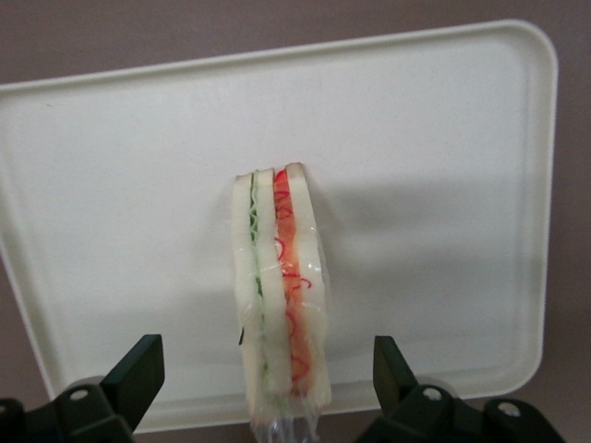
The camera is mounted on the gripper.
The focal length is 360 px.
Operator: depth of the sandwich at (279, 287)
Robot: 19.2 centimeters or so.
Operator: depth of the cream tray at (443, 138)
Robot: 23.9 centimeters or so.
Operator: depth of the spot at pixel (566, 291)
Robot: 26.6 centimeters or so.
